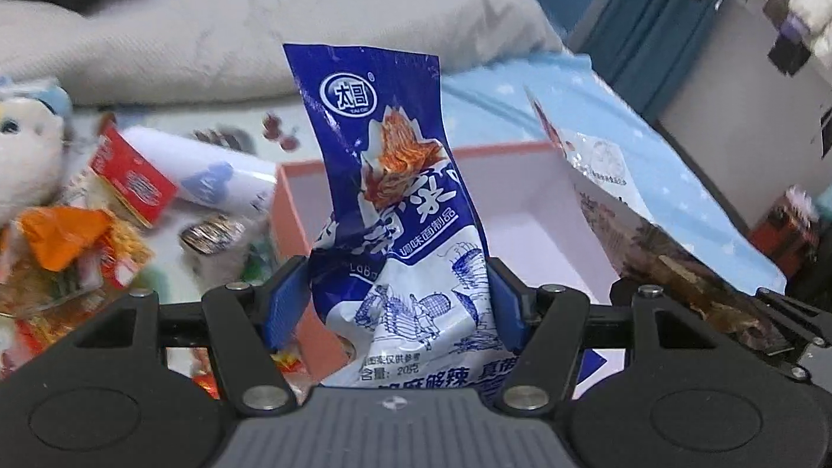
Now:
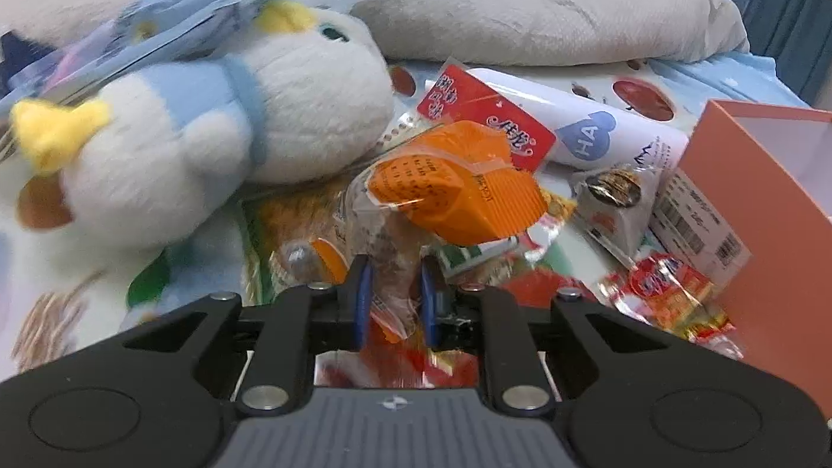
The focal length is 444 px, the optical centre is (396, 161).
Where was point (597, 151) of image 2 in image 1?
[218, 197]
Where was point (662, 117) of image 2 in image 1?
hidden
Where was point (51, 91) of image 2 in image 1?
out of view
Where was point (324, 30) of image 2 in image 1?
[4, 125]
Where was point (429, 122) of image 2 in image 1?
[96, 175]
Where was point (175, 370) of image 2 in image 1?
on the gripper
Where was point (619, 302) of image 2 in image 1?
hidden
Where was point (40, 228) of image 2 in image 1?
out of view
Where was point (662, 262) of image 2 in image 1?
hidden
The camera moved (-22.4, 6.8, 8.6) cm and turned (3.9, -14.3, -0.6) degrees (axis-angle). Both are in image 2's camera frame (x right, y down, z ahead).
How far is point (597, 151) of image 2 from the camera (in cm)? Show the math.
In image 1: (218, 197)
Lens distortion: too large to triangulate
Depth by eye ≈ 32.4 cm
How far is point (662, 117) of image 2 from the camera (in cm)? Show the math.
In image 1: hidden, so can't triangulate
Depth by eye ≈ 45.9 cm
